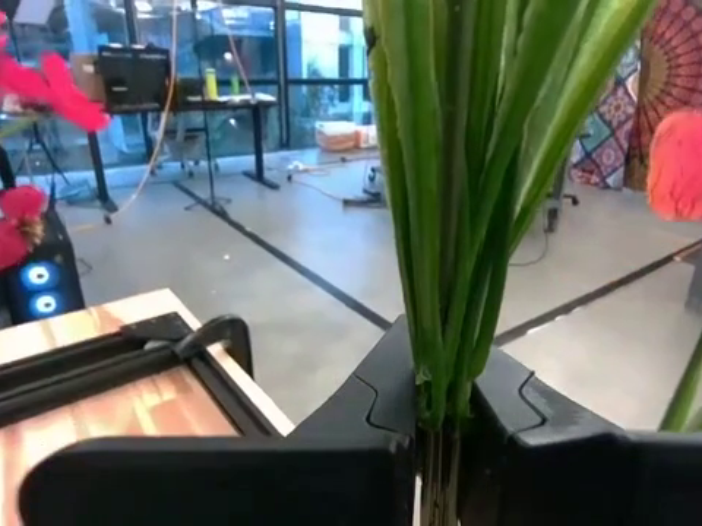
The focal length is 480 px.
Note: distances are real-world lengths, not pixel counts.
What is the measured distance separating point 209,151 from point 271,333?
2576mm

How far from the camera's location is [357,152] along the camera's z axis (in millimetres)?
5199

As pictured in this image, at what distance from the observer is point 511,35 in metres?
0.059

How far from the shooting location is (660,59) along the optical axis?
3304 millimetres

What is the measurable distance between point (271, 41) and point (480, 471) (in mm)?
4998

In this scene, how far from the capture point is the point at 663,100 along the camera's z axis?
341.1cm

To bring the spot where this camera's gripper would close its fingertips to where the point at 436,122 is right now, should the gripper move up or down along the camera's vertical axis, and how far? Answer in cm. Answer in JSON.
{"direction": "up", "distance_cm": 3.6}

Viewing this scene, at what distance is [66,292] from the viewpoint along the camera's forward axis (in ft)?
5.965

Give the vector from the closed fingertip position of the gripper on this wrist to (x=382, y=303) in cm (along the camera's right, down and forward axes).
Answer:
(14.4, 18.4, 228.3)

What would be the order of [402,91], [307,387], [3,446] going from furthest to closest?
[307,387]
[3,446]
[402,91]

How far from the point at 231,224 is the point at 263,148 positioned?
1.464 metres

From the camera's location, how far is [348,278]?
8.681 feet

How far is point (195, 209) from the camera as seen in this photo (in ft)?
12.306

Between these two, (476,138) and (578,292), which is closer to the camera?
(476,138)

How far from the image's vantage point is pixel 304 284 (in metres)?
2.590

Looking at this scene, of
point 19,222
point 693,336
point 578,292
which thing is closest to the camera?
point 19,222

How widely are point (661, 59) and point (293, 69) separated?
3.217m

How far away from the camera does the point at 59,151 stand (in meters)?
3.740

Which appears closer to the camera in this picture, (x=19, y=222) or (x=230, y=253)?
(x=19, y=222)

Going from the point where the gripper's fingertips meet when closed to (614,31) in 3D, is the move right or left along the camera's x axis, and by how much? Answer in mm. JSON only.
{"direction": "right", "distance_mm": 18}

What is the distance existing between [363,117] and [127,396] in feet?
16.549

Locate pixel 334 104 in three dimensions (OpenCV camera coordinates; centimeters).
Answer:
(-16.6, -167.1, 500.5)

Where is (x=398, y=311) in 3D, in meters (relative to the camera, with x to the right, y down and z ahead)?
(0.235, 0.236, 2.295)

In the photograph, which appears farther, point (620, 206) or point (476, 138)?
point (620, 206)

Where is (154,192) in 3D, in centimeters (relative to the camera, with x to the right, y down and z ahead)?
(-164.5, -60.0, 412.9)

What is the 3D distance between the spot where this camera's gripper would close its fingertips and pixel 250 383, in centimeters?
37.9

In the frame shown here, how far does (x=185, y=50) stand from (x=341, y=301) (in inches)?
111.93
